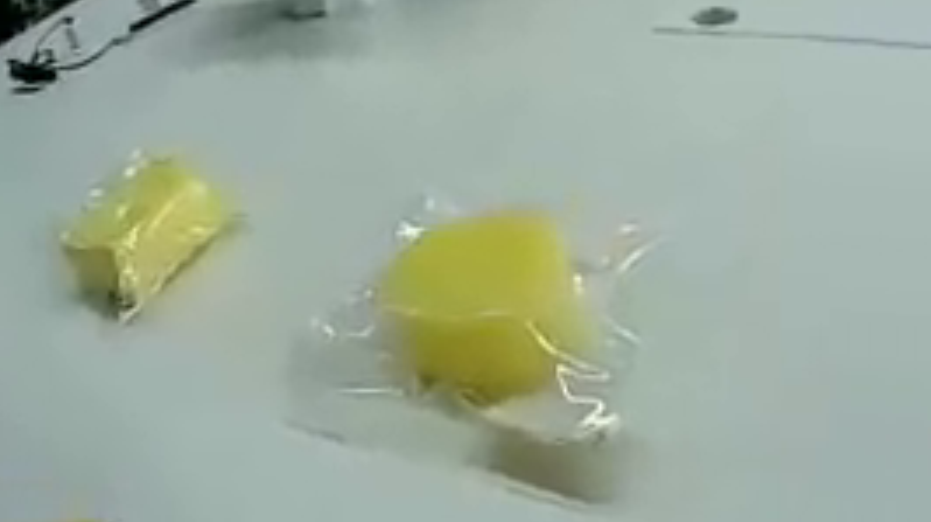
viewer distance to the round yellow silicone block - 28 cm.
the round yellow silicone block width estimate - 8 cm.
